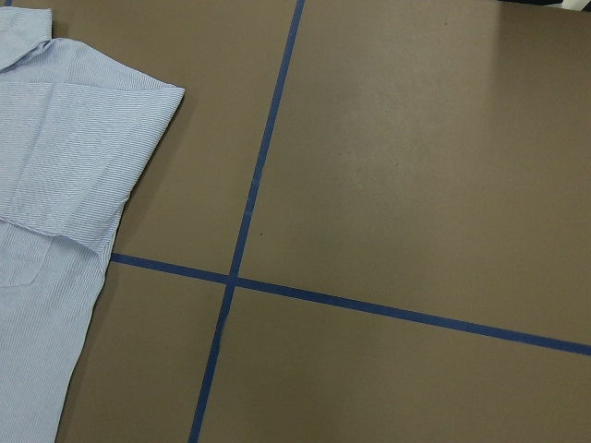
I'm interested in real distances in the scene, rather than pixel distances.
| Distance (pixel (86, 261), pixel (530, 294)) | 485 mm |
| front-most of pixel (223, 417), pixel (113, 14) | pixel (223, 417) |
| point-to-point distance pixel (113, 14)–pixel (500, 369) | 634 mm |
